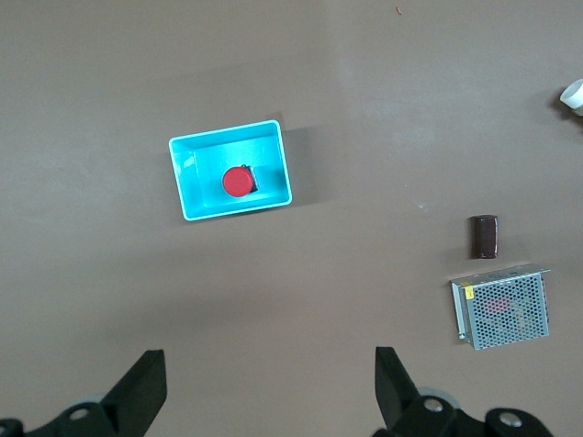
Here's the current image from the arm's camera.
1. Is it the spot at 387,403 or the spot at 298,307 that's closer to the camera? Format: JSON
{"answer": "spot at 387,403"}
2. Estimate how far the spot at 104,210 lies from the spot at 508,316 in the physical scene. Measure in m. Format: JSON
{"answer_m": 0.621}
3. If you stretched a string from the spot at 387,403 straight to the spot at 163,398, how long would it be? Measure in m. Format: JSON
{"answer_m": 0.090}
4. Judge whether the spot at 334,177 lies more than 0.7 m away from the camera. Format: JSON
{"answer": false}
